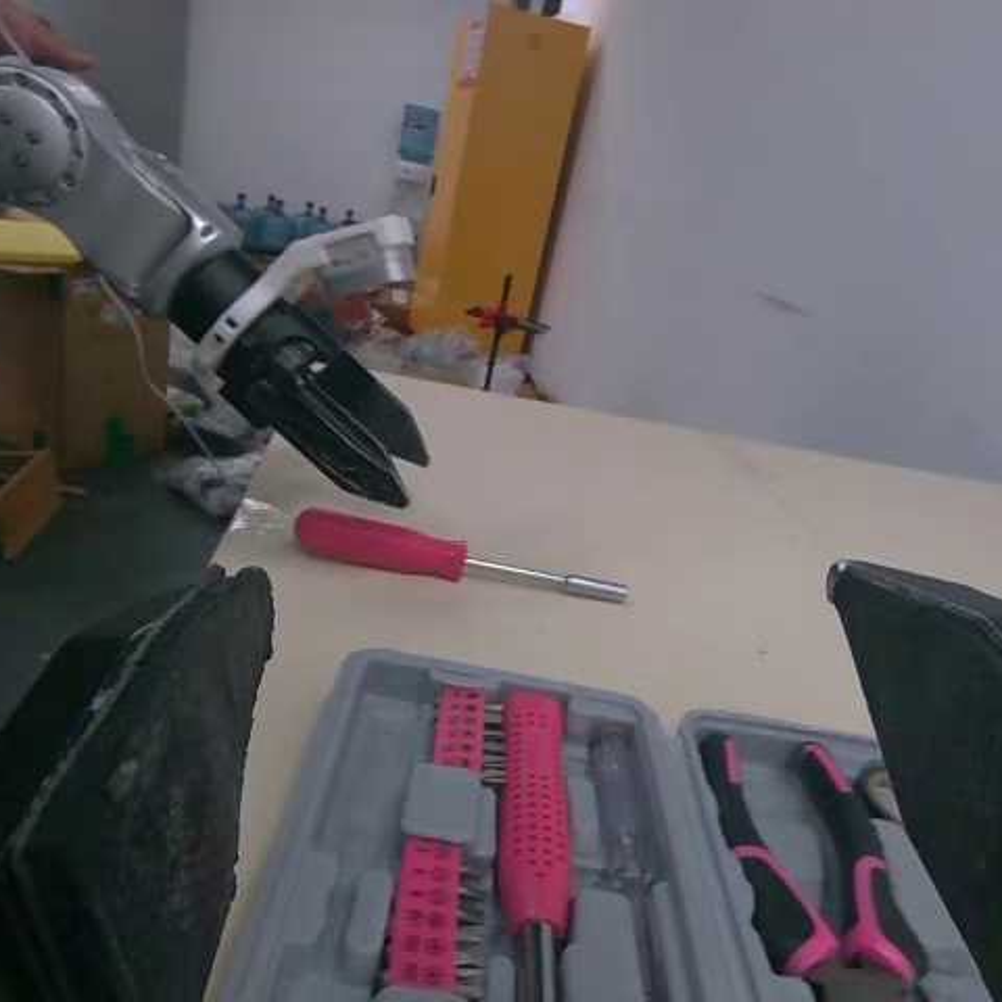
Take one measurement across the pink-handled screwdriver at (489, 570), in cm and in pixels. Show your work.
Real size ~ 17.1 cm
Edges: (294, 527), (624, 600)
Size in the image = sqrt((624 - 294)**2 + (600 - 527)**2) = 338 px
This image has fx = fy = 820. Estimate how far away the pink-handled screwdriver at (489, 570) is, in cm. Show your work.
Depth = focal length * real size / size in the image = 820 * 17.1 / 338 = 41.5 cm
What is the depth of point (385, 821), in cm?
24.4
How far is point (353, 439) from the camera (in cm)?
39.2
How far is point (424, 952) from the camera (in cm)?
19.8
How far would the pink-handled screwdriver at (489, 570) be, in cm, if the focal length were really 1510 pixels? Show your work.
Depth = focal length * real size / size in the image = 1510 * 17.1 / 338 = 76.4 cm
